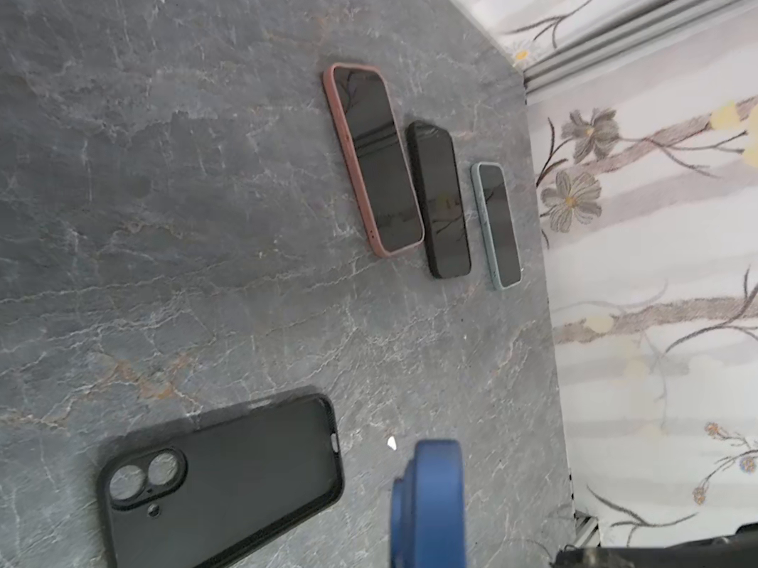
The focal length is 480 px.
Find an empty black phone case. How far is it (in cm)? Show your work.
Position in the image: (220, 497)
Edge pixels: (104, 542), (341, 460)
Apparent size = √((341 − 104)² + (542 − 460)²) = 251 px
Real size ≈ 15.2 cm
Depth = focal length × real size ÷ apparent size = 480 × 15.2 ÷ 251 = 29.1 cm
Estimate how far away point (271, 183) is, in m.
0.331
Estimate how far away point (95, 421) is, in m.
0.229
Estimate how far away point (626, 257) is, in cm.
79.0
